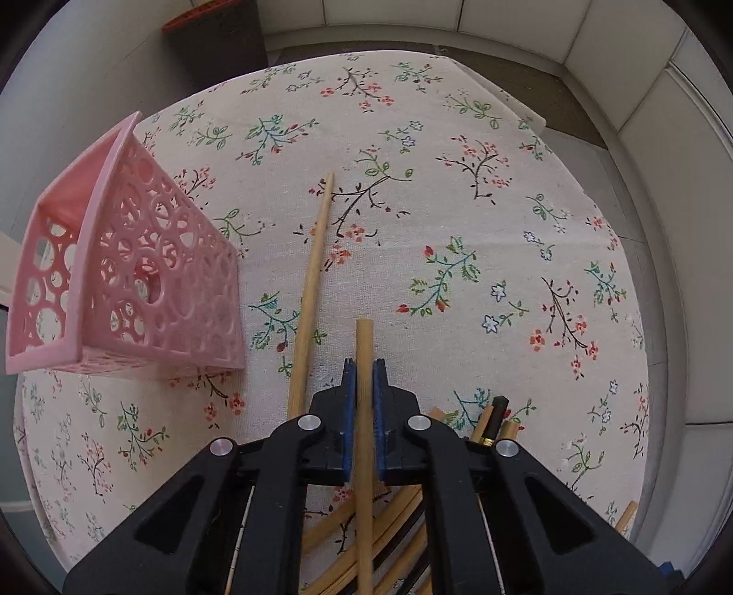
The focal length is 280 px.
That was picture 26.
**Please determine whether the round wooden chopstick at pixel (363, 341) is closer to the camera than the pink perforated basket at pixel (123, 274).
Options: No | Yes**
No

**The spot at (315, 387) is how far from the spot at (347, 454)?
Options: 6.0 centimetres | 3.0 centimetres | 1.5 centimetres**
6.0 centimetres

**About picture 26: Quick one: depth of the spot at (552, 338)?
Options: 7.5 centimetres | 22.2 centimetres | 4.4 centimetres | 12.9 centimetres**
12.9 centimetres

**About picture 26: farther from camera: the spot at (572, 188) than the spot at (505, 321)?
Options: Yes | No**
Yes

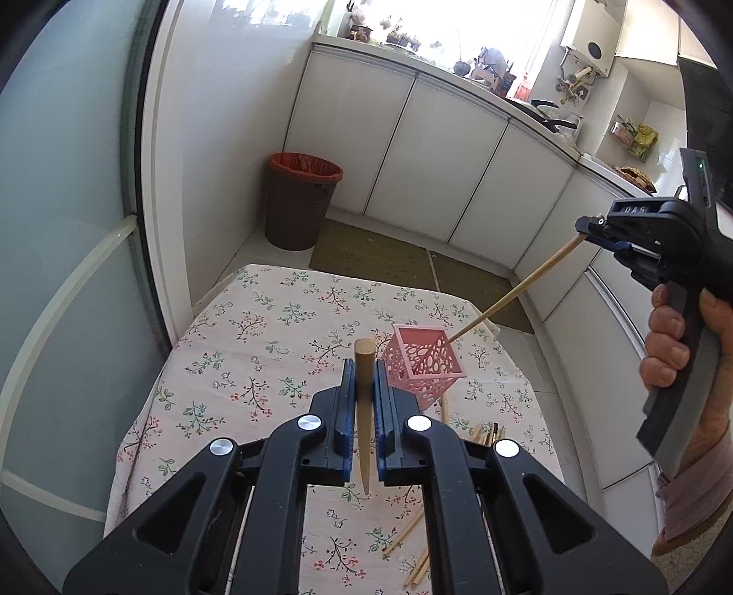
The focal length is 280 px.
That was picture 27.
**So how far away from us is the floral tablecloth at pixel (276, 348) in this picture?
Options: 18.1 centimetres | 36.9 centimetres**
36.9 centimetres

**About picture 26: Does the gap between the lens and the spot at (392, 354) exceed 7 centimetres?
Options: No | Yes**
Yes

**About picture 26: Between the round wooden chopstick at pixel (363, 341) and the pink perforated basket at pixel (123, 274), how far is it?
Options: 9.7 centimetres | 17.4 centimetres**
9.7 centimetres

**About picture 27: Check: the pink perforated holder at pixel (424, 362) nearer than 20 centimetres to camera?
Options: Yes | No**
No

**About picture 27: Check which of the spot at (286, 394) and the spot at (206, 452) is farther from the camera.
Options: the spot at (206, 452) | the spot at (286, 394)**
the spot at (286, 394)

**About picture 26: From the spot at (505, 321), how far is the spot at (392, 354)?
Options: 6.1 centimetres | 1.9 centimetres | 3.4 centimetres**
6.1 centimetres

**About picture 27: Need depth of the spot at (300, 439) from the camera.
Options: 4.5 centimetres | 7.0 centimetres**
7.0 centimetres

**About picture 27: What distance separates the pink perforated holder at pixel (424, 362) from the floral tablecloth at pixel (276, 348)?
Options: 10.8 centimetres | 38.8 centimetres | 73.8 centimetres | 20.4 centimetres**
20.4 centimetres

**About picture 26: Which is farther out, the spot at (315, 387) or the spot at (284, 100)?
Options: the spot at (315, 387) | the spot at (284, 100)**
the spot at (284, 100)

